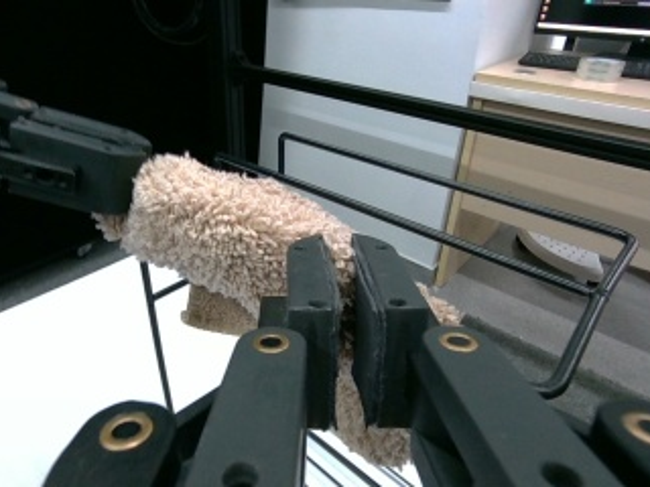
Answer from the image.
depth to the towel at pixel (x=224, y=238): 0.13 metres
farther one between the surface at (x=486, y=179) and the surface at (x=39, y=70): The surface at (x=486, y=179)
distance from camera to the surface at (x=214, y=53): 1.37 metres
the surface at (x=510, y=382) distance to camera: 0.06 metres
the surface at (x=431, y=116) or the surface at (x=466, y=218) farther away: The surface at (x=466, y=218)
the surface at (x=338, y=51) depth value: 1.45 metres
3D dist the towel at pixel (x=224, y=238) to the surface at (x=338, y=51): 1.46 metres
